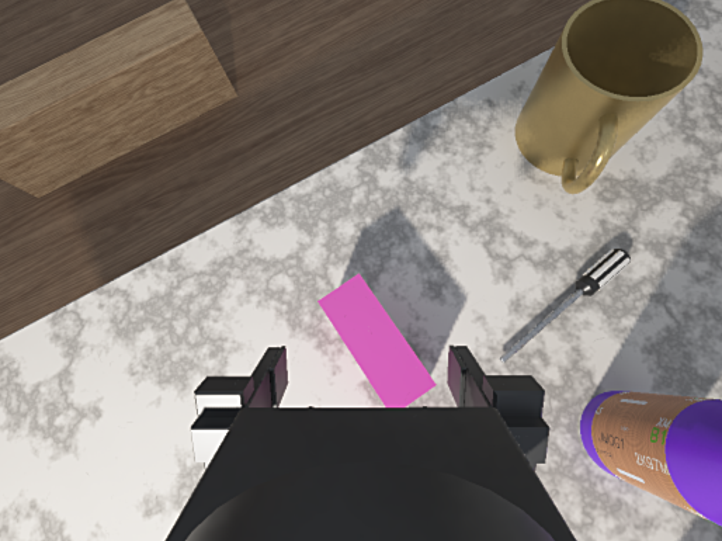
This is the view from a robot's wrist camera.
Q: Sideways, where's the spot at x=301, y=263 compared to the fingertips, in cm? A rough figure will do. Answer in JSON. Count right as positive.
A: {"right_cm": -5}
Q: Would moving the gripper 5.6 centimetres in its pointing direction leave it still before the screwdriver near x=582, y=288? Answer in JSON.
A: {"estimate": true}
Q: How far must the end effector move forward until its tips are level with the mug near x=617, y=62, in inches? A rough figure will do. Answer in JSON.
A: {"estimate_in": 6}
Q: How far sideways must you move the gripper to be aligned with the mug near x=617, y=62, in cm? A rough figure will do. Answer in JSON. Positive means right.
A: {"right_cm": 19}
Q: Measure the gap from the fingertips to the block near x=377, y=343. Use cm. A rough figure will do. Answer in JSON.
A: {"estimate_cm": 7}
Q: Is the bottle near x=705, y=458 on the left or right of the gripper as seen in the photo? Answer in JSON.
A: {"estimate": "right"}
